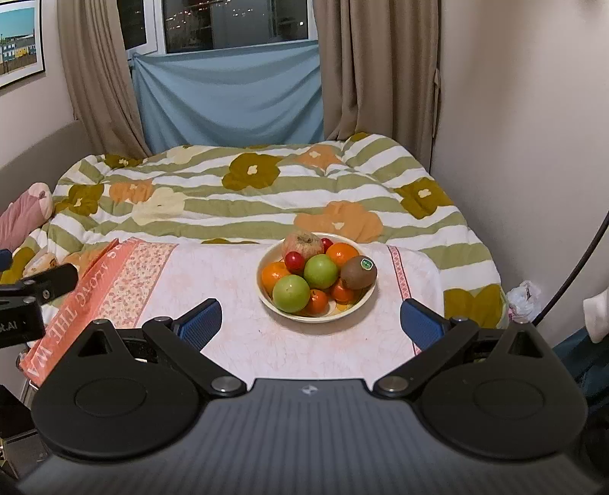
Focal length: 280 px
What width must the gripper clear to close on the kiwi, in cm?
5.5 cm
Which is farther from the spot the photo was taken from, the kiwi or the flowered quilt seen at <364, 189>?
The flowered quilt
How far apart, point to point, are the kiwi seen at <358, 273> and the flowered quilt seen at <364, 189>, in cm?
64.7 cm
